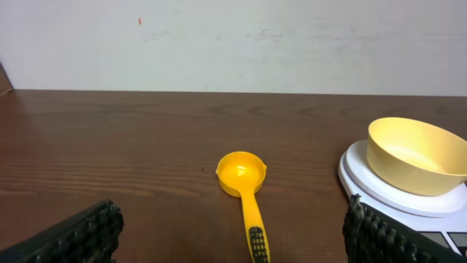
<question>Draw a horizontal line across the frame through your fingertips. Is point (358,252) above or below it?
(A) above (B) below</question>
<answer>B</answer>
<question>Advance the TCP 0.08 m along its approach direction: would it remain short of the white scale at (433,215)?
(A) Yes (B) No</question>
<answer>A</answer>
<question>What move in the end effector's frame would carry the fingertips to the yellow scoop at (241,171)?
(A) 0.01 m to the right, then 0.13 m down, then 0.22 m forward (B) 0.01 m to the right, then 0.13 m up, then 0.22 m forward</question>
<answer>A</answer>
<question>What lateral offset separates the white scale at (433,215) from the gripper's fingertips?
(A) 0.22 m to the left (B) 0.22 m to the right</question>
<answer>B</answer>
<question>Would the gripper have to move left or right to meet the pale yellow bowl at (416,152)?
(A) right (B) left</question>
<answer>A</answer>
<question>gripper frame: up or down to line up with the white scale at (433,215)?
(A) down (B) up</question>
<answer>A</answer>
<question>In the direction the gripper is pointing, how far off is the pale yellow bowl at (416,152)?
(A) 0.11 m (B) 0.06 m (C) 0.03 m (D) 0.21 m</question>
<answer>D</answer>
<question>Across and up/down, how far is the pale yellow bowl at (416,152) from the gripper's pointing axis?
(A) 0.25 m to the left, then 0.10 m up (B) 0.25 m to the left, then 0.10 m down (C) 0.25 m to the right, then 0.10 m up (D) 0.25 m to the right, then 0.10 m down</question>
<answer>D</answer>
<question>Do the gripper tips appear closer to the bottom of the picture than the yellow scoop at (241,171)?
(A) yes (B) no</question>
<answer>A</answer>
